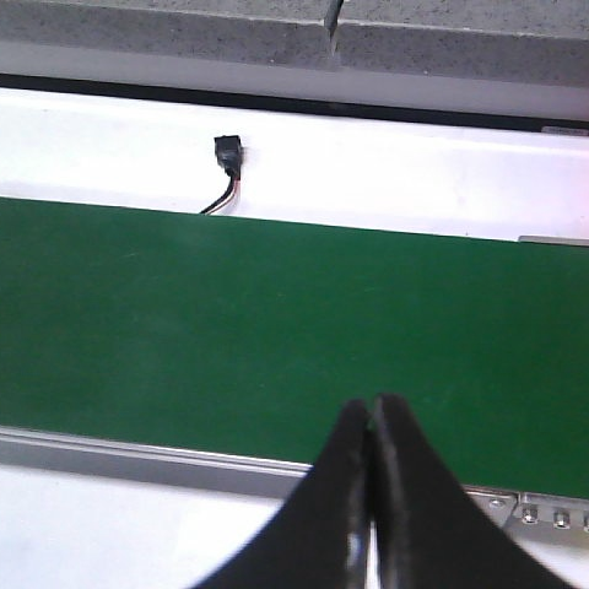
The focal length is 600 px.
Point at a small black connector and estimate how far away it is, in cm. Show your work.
Location: (228, 144)
Opposite edges: (228, 136), (228, 176)
Apparent size = 176 − 136 = 40 px
True size ≈ 3.3 cm
Depth = focal length × true size ÷ apparent size = 600 × 3.3 ÷ 40 = 49.5 cm
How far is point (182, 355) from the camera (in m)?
0.328
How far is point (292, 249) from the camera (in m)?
0.365
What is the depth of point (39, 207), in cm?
38.8
